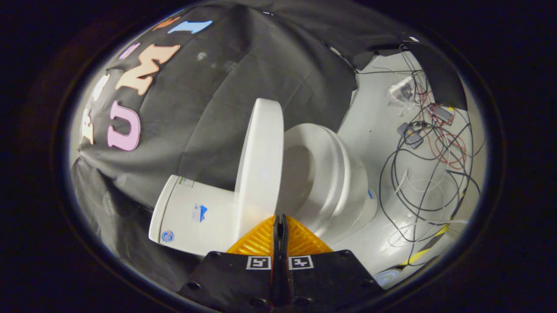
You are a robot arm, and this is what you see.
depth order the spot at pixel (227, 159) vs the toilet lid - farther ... the spot at pixel (227, 159)
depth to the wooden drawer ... wooden drawer not found
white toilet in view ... yes
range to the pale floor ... 0.56 m
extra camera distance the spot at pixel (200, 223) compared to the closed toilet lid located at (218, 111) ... not in view
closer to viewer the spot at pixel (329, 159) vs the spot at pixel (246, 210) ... the spot at pixel (246, 210)
